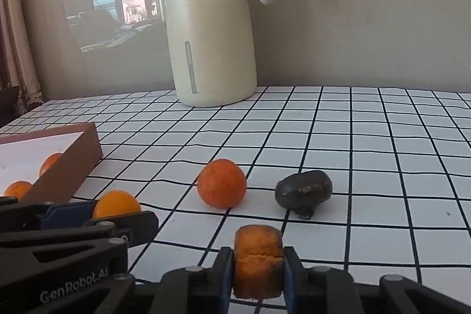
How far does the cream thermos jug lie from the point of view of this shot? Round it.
About 17 inches.
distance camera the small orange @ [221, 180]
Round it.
Roughly 10 inches from the viewpoint.
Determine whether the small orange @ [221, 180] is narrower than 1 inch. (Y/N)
N
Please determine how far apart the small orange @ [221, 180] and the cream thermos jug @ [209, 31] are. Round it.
Approximately 11 inches.
